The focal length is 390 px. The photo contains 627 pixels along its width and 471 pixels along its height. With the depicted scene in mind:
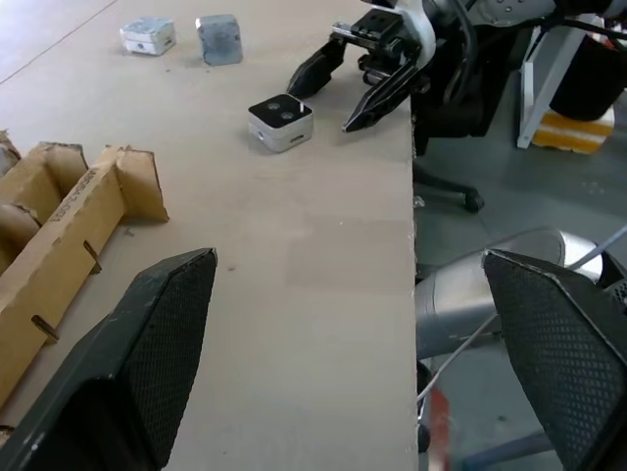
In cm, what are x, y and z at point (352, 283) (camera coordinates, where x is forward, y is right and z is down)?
(21.0, 2.1, 2.5)

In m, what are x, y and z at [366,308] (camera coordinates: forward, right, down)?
(0.200, 0.027, 0.037)

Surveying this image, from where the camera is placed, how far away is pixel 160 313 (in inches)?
2.70

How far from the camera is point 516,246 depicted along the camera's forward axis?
380 millimetres

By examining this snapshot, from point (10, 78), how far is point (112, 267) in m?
0.272

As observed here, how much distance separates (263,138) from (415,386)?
0.204 m

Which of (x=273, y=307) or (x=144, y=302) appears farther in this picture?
(x=273, y=307)

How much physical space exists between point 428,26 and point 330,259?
0.211m

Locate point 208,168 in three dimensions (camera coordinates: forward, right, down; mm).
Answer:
(275, -76, -49)

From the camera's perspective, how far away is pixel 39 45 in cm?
39.7

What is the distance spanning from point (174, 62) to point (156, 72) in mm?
26

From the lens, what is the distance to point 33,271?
0.572 ft

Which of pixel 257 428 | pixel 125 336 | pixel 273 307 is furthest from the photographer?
pixel 273 307

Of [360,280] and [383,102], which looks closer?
[360,280]

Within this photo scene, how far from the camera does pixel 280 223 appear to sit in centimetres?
24.0

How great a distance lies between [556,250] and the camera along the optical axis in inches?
13.78

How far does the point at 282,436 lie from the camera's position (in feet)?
0.519

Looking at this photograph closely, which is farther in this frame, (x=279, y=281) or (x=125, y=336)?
(x=279, y=281)

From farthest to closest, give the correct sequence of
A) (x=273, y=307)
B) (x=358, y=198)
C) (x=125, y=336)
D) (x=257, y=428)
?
(x=358, y=198) > (x=273, y=307) > (x=257, y=428) > (x=125, y=336)

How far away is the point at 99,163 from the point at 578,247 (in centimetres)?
38.8

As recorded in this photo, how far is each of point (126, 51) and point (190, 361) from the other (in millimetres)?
417

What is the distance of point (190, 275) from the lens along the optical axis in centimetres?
8.3

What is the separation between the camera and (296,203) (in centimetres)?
25.2
